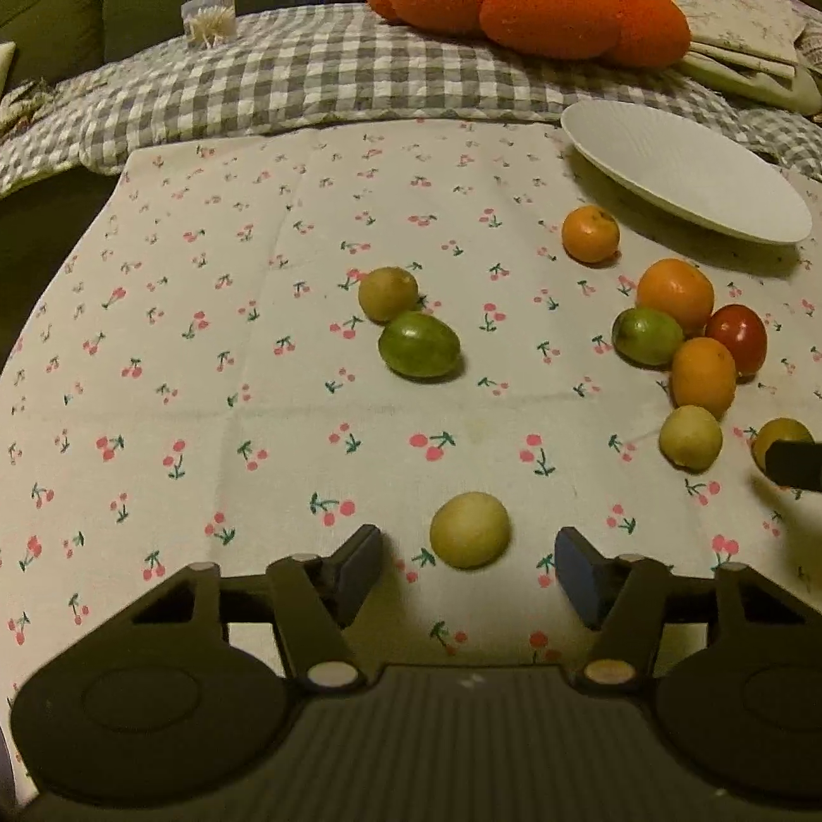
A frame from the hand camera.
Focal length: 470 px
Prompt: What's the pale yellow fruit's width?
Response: 1 inch.

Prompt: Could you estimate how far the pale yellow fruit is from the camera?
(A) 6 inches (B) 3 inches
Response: A

